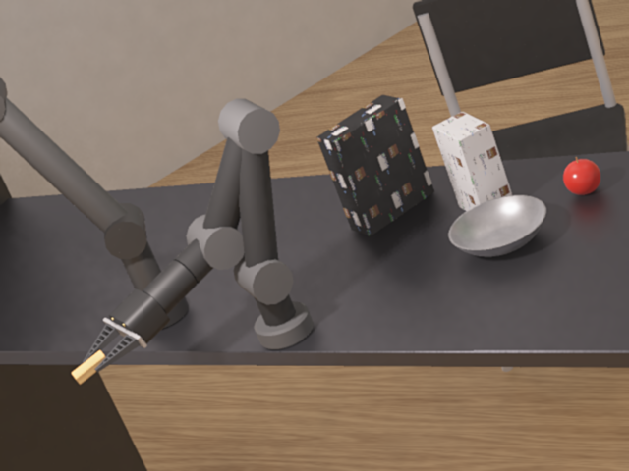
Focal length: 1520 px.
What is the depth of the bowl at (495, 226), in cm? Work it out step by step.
Real span ≈ 16.1 cm
Edges: (449, 238), (544, 215)
Apparent span = √((544 − 449)² + (238 − 215)²) = 98 px
Distance from the camera = focal length × real span / apparent span = 1520 × 16.1 / 98 = 249.7 cm
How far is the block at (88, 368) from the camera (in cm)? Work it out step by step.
Real span ≈ 5.4 cm
Edges: (76, 378), (104, 356)
Apparent span = √((104 − 76)² + (378 − 356)²) = 36 px
Distance from the camera = focal length × real span / apparent span = 1520 × 5.4 / 36 = 228.0 cm
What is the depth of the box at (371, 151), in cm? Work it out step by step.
Real span ≈ 20.4 cm
Edges: (356, 111), (397, 217)
Apparent span = √((397 − 356)² + (217 − 111)²) = 114 px
Distance from the camera = focal length × real span / apparent span = 1520 × 20.4 / 114 = 272.0 cm
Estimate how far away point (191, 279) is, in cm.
240.5
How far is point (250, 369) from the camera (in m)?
4.205
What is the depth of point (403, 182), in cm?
271.0
